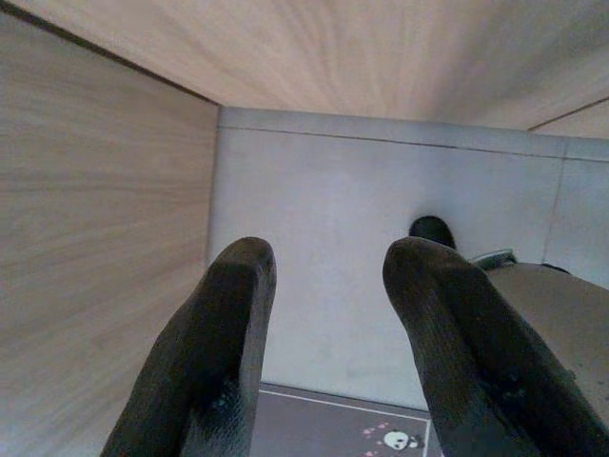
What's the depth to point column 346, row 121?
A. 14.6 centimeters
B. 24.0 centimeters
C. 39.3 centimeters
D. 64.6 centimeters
D
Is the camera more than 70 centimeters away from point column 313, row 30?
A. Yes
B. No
B
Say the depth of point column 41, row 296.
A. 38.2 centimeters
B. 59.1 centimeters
A
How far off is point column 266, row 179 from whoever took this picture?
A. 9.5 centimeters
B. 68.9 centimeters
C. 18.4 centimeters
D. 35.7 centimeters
B
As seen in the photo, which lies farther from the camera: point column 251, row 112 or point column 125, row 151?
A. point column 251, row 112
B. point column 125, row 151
A
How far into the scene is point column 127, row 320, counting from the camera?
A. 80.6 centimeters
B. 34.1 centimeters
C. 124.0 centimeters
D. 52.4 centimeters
D
